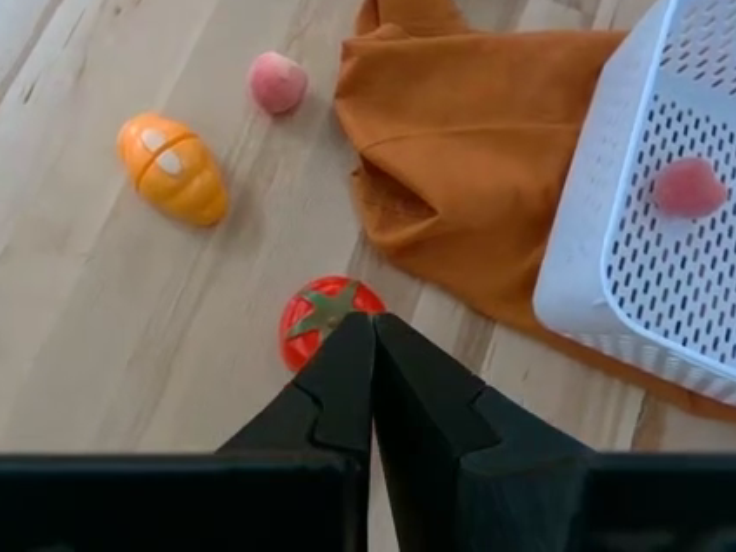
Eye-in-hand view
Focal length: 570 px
Would the gripper have to move left or right to meet the white basket at pixel 729,300? Answer in a sentence.
Answer: With the gripper as reference, the white basket at pixel 729,300 sits to the right.
Which is closer to the end-of-arm tool, the pink produce at pixel 691,192 or the tomato at pixel 334,296? Answer in a sentence.
Answer: From the fingertips, the nearer of the pink produce at pixel 691,192 and the tomato at pixel 334,296 is the tomato.
find the forward offset of the white basket at pixel 729,300 from the fingertips along the tool axis
Answer in a sentence.
Answer: Ignoring sideways offset, the white basket at pixel 729,300 is ahead of the fingertips along the gripper's pointing direction by 18.4 centimeters.
